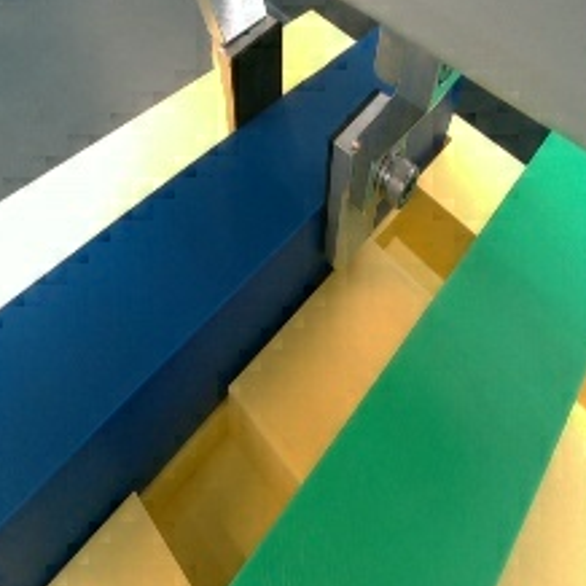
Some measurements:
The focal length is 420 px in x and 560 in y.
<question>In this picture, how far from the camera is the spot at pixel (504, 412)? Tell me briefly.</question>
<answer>Around 10.0 cm.</answer>
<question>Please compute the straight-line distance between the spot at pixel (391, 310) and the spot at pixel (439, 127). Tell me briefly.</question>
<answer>approx 7.2 cm</answer>
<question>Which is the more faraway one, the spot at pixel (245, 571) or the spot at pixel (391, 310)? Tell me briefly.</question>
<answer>The spot at pixel (391, 310), by depth.</answer>
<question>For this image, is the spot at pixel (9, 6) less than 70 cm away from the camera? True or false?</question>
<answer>True.</answer>
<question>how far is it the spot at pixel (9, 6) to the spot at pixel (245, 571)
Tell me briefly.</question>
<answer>Around 35.3 cm.</answer>
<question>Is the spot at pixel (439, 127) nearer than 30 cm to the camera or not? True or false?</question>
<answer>True.</answer>
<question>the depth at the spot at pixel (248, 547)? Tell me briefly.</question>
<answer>Around 12.6 cm.</answer>
